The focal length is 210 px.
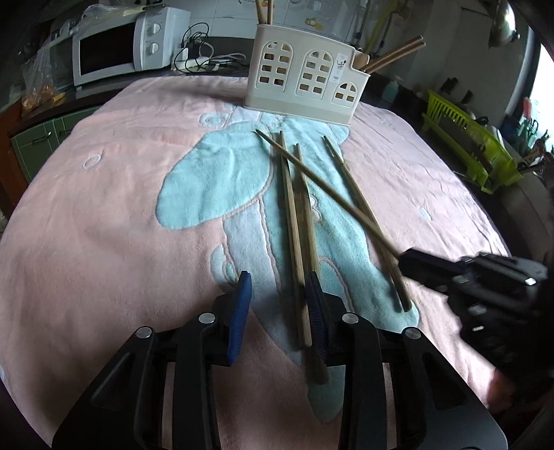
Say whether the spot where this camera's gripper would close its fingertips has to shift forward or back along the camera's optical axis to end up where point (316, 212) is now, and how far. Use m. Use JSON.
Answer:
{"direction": "forward", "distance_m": 0.051}

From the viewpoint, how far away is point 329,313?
8.2cm

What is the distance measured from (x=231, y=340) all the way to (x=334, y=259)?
0.106 metres

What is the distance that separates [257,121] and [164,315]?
0.263 meters

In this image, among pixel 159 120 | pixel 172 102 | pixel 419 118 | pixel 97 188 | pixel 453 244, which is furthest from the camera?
pixel 419 118

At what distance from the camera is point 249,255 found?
0.468 ft

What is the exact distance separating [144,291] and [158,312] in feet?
0.053

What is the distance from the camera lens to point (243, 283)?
0.348 ft

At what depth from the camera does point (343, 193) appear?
0.676 feet

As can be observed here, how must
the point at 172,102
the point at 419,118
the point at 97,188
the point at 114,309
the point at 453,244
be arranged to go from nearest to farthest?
the point at 114,309 → the point at 97,188 → the point at 453,244 → the point at 172,102 → the point at 419,118

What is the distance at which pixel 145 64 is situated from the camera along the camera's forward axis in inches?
18.18

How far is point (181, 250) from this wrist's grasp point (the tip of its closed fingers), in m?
0.067

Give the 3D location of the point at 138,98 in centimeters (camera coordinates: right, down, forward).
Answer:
(-26.6, -23.8, 28.5)

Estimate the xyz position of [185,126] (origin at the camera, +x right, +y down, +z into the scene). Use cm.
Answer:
(-11.8, -12.2, 23.1)

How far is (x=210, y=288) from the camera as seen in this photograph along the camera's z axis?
0.394 feet

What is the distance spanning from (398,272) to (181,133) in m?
0.268

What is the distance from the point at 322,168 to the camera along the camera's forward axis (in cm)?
22.5

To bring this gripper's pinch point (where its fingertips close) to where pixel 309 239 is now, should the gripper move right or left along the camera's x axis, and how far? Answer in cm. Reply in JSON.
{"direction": "right", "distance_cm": 2.3}

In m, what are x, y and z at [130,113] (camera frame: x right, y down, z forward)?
(-0.236, -0.175, 0.242)

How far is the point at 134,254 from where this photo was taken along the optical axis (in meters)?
0.119

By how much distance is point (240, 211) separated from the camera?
0.540 feet

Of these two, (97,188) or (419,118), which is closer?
(97,188)

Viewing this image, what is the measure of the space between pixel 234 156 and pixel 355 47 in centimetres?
111.2

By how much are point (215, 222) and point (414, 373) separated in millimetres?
148

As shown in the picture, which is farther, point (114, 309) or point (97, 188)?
point (97, 188)

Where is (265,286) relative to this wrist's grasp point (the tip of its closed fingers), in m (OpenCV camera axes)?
(-0.008, 0.005, 0.000)

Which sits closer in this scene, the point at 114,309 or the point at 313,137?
the point at 114,309
